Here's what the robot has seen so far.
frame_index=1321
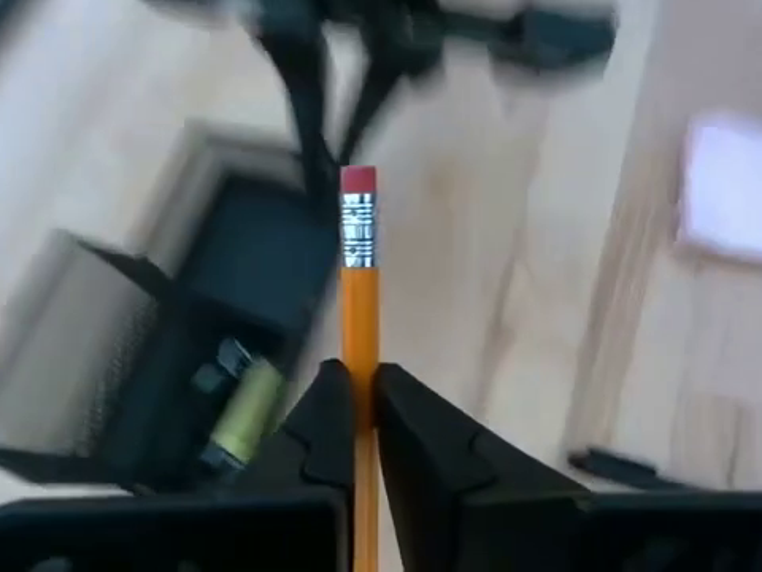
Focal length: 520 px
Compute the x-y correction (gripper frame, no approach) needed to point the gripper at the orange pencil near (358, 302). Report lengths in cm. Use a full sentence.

To aim the arm at the orange pencil near (358, 302), jog it 0.2 centimetres left and 2.0 centimetres up.

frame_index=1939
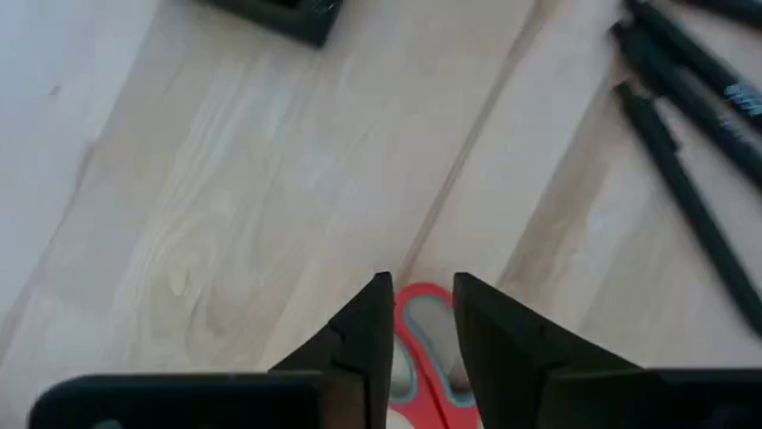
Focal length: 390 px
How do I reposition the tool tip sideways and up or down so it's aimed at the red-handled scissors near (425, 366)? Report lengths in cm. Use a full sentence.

Lining the jaws up with the red-handled scissors near (425, 366) requires a translation of 1.2 centimetres right and 8.9 centimetres down.

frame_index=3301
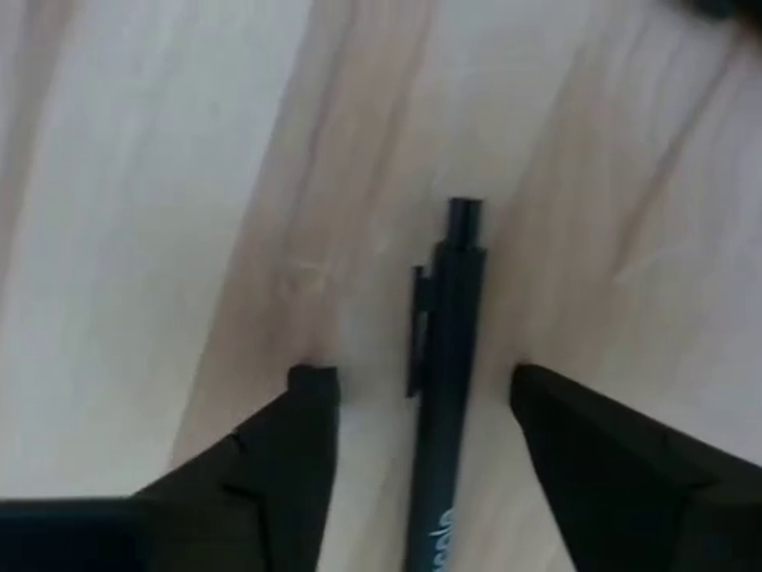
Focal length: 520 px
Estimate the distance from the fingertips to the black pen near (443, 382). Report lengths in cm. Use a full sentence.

The gap between the jaw tips and the black pen near (443, 382) is about 3.4 centimetres.

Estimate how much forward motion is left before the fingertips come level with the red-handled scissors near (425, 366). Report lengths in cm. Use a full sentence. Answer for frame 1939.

Ignoring sideways offset, the red-handled scissors near (425, 366) are ahead of the fingertips along the approach axis by 7.0 centimetres.

